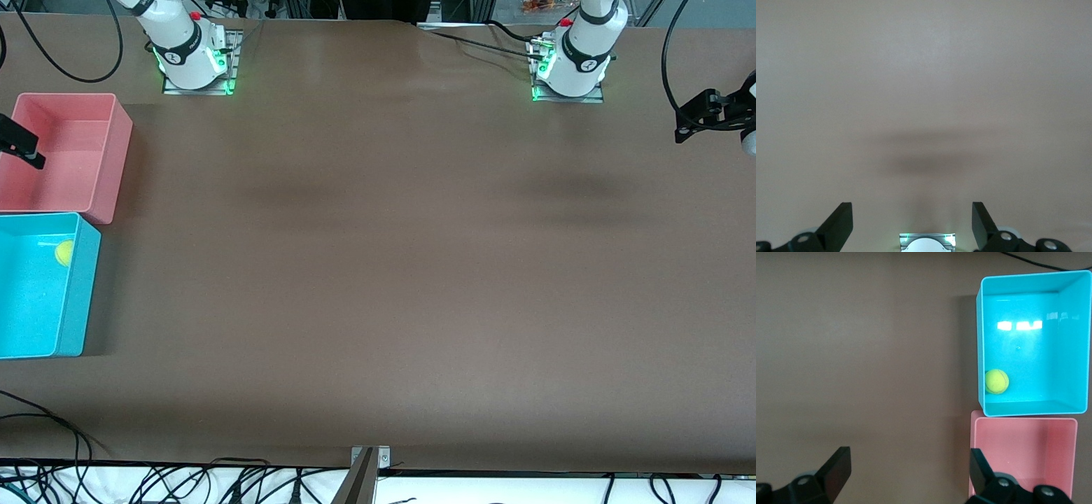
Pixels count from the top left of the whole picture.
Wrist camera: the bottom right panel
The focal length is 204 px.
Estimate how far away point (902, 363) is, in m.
0.576
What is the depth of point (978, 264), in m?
0.540
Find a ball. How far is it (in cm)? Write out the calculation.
Position in the image: (997, 381)
Opposite edges: (997, 369), (997, 393)
Size in the image = 393 - 369 = 24 px
Real size ~ 6.5 cm
Depth = focal length * real size / size in the image = 204 * 6.5 / 24 = 55.2 cm
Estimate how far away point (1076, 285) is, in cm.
48.9
